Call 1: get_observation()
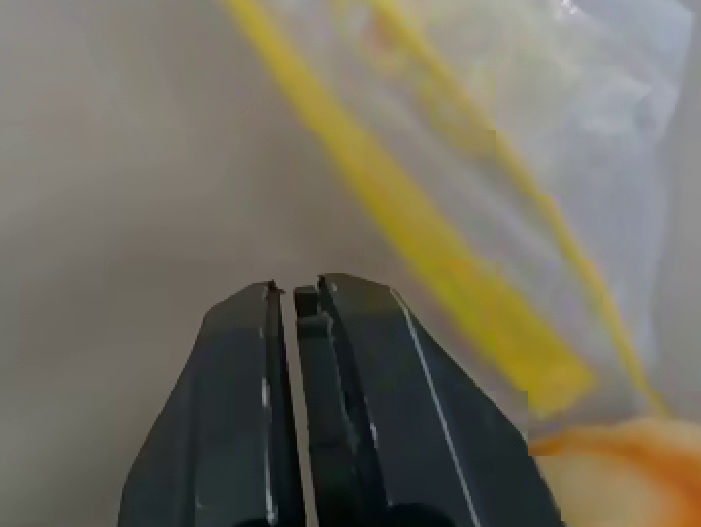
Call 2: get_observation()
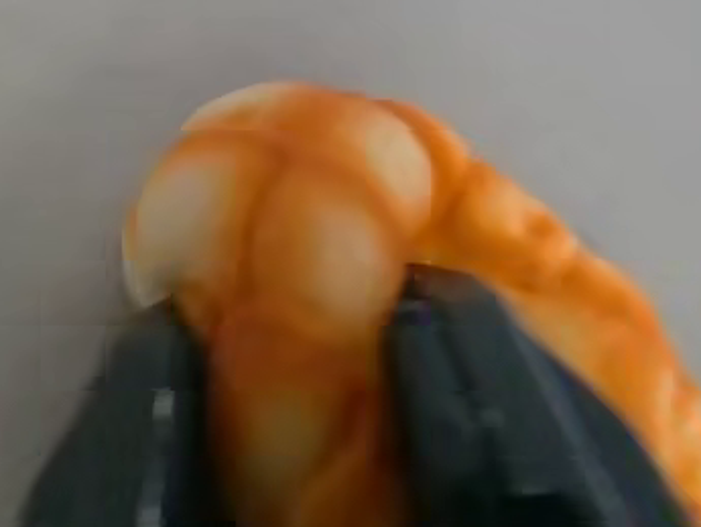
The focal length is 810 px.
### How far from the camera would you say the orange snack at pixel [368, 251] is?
82mm

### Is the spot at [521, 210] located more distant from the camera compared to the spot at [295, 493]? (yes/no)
yes

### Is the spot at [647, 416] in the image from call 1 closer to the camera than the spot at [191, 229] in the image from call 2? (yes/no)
no

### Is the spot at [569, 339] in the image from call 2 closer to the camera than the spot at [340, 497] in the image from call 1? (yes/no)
no

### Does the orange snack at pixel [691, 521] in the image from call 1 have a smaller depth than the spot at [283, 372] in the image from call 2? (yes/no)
no

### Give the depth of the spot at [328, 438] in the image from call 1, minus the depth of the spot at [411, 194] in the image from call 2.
-21mm

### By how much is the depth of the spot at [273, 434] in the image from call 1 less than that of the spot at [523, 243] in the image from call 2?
35mm

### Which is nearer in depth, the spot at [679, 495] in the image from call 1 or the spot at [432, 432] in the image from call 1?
the spot at [432, 432] in the image from call 1

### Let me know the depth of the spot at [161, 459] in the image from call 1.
66mm

